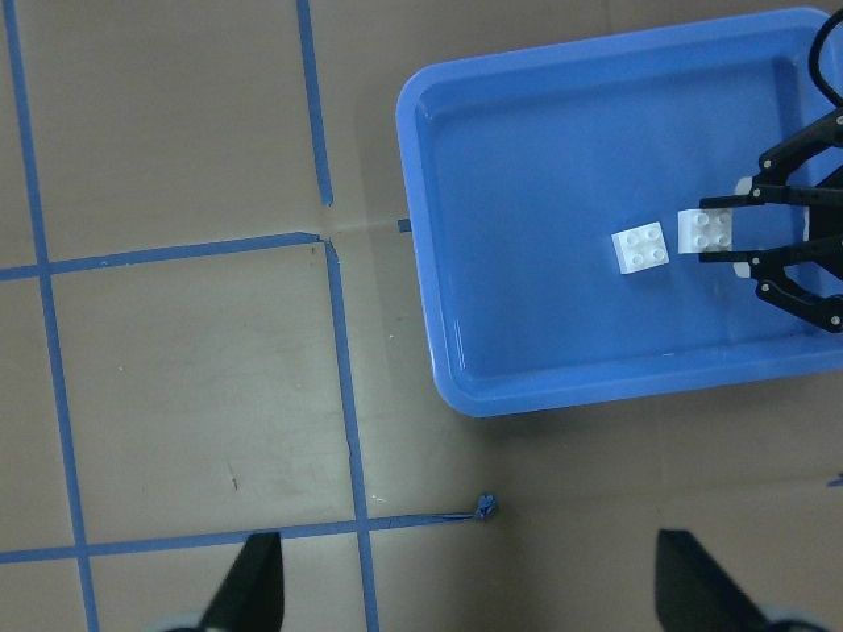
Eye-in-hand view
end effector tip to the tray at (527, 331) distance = 34 cm
